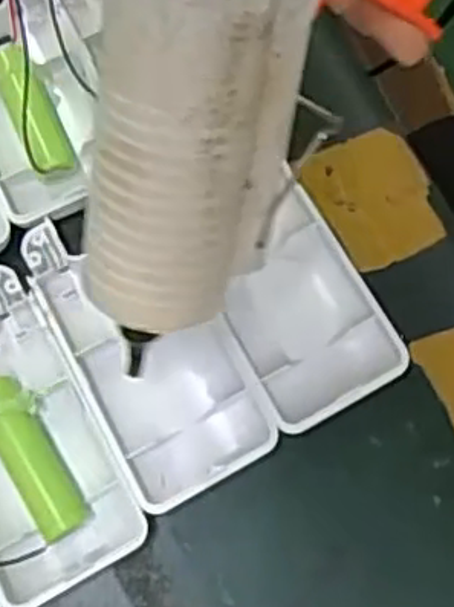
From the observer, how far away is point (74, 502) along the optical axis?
275mm

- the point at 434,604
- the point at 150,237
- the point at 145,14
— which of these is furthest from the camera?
the point at 434,604

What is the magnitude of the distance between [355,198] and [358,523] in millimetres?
102

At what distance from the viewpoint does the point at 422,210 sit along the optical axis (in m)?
0.304

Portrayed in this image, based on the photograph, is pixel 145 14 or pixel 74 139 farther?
pixel 74 139

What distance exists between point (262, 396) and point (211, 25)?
0.124 meters

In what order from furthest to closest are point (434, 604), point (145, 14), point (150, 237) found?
point (434, 604) → point (150, 237) → point (145, 14)

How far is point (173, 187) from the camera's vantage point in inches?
8.55

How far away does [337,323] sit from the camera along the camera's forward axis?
0.293 metres

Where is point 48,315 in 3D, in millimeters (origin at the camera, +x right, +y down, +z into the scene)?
(-55, 4, 284)

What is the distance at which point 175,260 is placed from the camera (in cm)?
23.0

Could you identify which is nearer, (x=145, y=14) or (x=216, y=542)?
(x=145, y=14)

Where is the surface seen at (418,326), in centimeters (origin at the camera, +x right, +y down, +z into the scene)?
(6.0, 0.7, 29.8)

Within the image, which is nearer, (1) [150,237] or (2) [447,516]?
(1) [150,237]

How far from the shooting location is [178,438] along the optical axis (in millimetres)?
287

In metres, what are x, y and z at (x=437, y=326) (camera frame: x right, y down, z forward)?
(0.066, 0.007, 0.298)

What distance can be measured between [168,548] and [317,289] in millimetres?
90

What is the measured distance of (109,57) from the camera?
0.205 m

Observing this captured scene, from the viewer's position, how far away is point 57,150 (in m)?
0.297

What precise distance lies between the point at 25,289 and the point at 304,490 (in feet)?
0.344

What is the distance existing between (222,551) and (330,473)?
0.130 ft

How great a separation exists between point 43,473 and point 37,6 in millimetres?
160

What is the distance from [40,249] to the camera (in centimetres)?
29.0
